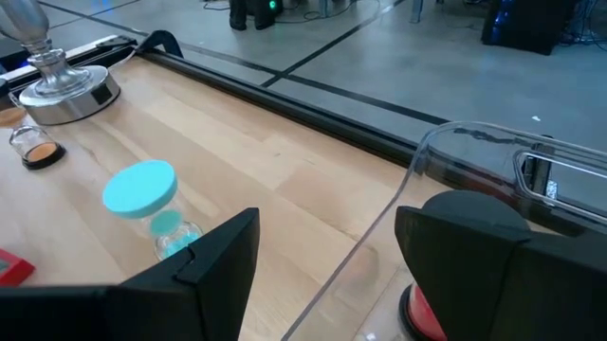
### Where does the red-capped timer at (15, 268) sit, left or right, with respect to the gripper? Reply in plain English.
Confirmed: left.

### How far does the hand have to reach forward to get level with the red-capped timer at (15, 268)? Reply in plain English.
It's 11.6 centimeters.

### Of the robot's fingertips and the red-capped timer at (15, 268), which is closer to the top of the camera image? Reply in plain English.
The robot's fingertips are nearer the top of the camera image than the red-capped timer at (15, 268).

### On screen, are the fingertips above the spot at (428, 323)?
Yes.

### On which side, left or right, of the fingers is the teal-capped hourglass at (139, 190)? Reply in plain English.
Left, judging by the image.

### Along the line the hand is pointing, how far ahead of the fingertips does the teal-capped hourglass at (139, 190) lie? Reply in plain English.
7.4 centimeters more.

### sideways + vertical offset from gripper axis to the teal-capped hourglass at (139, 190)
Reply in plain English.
You'd move 10.9 centimeters left and 2.2 centimeters down.

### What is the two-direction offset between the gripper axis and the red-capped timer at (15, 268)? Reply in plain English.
Shift 25.2 centimeters left and 11.3 centimeters down.

